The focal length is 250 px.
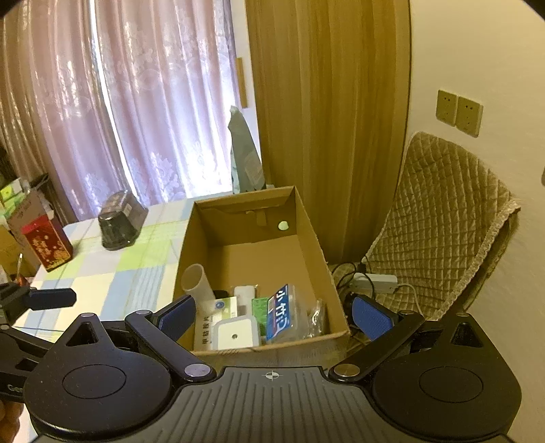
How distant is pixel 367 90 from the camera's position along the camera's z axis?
2.100ft

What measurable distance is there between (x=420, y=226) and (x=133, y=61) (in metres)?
1.632

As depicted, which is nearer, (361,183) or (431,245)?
(431,245)

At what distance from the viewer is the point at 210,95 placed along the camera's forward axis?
4.212ft

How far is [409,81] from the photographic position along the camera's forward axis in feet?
2.049

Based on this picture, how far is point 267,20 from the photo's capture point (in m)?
0.482

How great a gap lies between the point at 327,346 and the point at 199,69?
147.5 centimetres

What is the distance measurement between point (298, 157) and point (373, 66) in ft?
1.238

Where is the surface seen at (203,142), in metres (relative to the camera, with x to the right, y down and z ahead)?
(-0.424, -0.573, 1.463)

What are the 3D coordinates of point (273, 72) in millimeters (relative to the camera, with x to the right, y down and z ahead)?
(4, -437, 580)

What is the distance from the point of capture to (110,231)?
59.1cm

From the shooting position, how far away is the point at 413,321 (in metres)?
0.079

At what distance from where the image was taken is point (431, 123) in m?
0.601

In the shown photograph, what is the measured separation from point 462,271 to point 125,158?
1.776 m

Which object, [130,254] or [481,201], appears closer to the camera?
[481,201]

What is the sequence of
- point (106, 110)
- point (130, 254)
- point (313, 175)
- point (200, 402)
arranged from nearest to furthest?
point (200, 402) → point (130, 254) → point (313, 175) → point (106, 110)

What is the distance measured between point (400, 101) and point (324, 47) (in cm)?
31.0

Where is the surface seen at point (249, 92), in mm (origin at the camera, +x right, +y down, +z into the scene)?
(-75, -488, 769)

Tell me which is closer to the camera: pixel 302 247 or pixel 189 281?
pixel 189 281

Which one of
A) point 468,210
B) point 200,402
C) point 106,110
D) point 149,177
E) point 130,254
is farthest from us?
point 149,177

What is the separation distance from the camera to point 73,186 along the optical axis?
1.390m

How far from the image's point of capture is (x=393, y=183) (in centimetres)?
87.1

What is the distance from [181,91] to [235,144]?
108.6 centimetres
